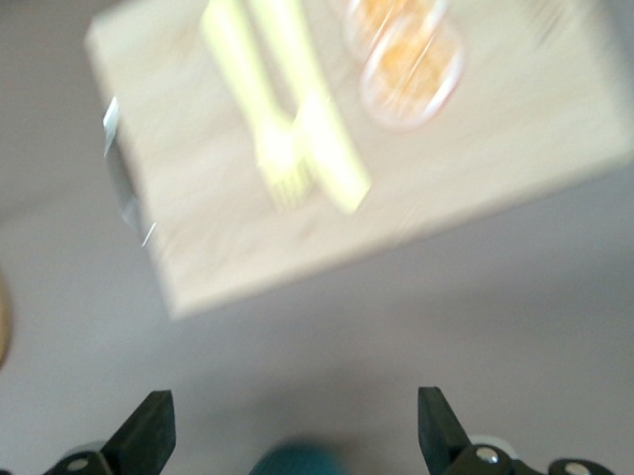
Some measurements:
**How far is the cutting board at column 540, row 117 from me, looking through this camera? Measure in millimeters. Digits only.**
252

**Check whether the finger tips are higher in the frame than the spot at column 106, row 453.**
yes

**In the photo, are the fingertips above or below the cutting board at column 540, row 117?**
below

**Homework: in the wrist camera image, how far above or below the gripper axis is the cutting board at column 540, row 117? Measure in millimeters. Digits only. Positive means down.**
-127

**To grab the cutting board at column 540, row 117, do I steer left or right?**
right

